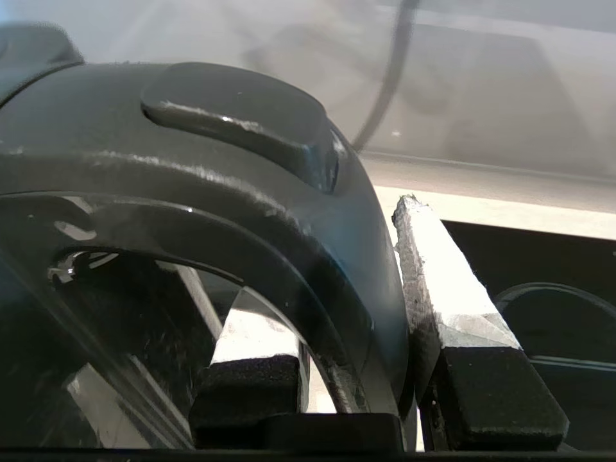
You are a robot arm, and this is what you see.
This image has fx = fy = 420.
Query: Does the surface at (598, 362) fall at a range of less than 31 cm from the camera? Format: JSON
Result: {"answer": false}
